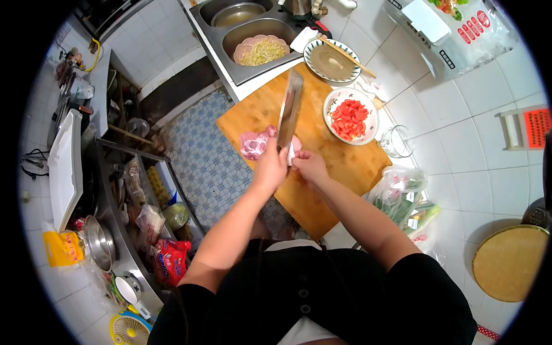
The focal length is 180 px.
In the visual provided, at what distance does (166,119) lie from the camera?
1.207 meters

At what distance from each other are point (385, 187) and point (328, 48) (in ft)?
1.686

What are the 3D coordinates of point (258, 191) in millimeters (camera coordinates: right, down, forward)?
(-61, 38, 352)

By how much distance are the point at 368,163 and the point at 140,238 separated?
3.698 feet

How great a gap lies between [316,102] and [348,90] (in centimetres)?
11.0

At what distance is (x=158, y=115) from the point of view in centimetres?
115.8

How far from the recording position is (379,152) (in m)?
0.532

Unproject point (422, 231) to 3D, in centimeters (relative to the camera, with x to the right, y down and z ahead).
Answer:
(44.8, 19.5, 44.2)

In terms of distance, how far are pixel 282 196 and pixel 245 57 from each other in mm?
651

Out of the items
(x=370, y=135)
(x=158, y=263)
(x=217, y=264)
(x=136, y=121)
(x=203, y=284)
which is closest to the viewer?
(x=203, y=284)

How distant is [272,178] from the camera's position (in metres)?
0.362

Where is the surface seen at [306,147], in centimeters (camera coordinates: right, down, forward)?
(5.1, -7.3, 51.1)

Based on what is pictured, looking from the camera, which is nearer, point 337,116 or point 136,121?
point 337,116

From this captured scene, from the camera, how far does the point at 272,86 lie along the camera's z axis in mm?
520

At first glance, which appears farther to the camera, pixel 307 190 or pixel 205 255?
pixel 307 190

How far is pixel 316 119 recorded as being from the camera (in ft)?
1.708

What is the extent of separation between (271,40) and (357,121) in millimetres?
563

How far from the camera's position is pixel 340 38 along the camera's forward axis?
1.720 feet

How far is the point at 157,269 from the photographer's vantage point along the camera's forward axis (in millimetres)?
607

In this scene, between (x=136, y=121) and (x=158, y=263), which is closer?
(x=158, y=263)

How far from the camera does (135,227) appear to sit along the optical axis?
2.161ft

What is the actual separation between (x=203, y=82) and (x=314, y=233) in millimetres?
1410

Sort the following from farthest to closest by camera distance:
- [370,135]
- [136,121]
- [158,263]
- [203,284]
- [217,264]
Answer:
[136,121]
[158,263]
[370,135]
[217,264]
[203,284]
